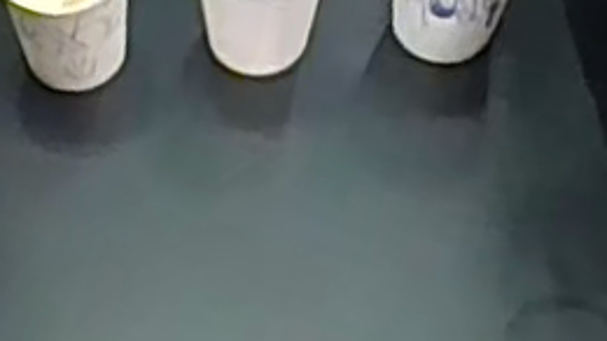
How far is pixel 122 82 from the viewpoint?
2.295 feet

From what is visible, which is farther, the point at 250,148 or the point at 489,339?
the point at 250,148

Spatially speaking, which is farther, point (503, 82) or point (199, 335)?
point (503, 82)

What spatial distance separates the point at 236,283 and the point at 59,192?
0.101 m

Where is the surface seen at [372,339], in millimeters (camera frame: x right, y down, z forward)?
(32, 79, 633)

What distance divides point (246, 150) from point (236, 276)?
2.88 inches

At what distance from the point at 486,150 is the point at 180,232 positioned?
15.9 centimetres

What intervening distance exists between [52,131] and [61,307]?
0.330 feet

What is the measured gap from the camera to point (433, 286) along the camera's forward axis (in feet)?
2.111

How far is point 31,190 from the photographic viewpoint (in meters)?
0.658

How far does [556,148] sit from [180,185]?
18.8 cm

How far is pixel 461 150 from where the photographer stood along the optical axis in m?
0.682

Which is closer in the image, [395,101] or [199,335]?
[199,335]

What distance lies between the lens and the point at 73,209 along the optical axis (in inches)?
25.93

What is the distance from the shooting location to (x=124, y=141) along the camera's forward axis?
686 millimetres

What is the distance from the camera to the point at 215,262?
653 millimetres

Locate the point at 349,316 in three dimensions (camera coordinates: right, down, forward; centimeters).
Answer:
(2.1, 6.9, 63.9)

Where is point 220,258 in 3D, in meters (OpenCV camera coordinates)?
(-0.041, 0.043, 0.655)

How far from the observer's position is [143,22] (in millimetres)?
711

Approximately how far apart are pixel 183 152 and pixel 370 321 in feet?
0.436

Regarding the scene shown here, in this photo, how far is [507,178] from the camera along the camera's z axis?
67.1cm
